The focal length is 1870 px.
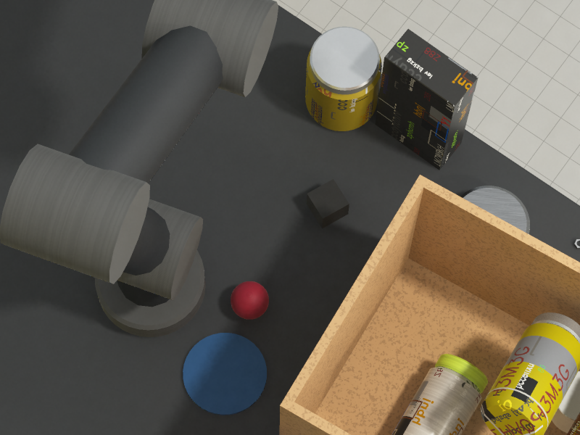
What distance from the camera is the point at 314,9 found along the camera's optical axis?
10.026 ft

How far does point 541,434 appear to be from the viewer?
1.74 metres

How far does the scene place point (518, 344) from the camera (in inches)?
70.62

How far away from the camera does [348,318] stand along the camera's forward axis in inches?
68.92

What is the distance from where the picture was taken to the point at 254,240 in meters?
1.98

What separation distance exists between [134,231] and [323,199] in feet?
1.57

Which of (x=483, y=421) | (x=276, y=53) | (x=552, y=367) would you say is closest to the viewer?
(x=552, y=367)

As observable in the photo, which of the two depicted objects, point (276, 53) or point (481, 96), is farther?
point (481, 96)

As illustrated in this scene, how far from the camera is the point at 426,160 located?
2007 millimetres

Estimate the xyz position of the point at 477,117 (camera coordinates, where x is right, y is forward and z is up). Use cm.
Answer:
(30.0, 299.6, 16.1)

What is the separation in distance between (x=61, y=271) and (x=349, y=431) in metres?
0.35

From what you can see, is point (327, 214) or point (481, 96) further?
point (481, 96)

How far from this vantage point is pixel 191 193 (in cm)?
199.5

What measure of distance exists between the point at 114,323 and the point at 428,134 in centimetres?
38.0

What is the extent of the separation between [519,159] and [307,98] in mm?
1030

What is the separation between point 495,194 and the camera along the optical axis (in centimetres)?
196.1

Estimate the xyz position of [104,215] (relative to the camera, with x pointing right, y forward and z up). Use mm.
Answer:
(-145, 1453, 1)
